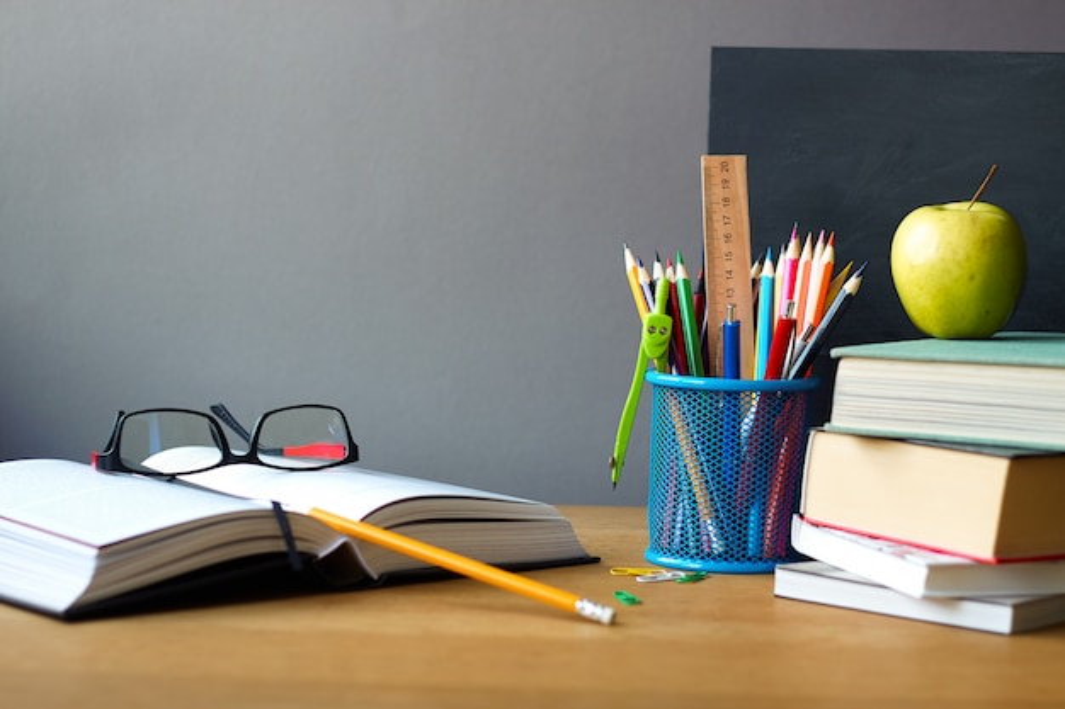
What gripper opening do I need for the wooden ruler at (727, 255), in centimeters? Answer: 2.2
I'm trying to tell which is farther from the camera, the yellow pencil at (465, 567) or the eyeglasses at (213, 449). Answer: eyeglasses
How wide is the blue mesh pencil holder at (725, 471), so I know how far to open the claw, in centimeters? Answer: 9.5
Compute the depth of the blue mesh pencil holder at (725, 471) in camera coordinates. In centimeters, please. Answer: 95.6
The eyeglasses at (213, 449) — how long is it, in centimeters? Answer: 13.8
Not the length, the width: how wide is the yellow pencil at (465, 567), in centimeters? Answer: 0.6
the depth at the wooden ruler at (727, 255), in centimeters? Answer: 98.7
